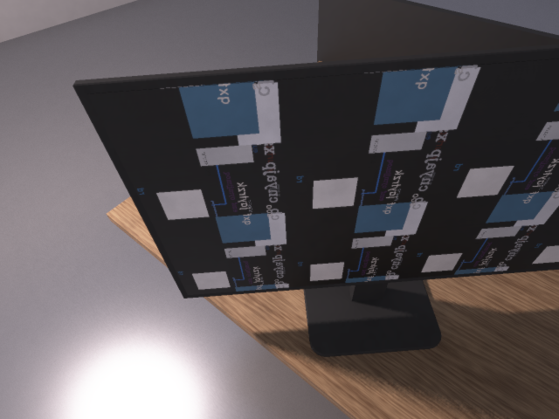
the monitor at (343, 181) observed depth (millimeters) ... 410
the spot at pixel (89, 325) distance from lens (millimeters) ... 1401
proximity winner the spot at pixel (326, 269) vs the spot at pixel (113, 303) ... spot at pixel (326, 269)
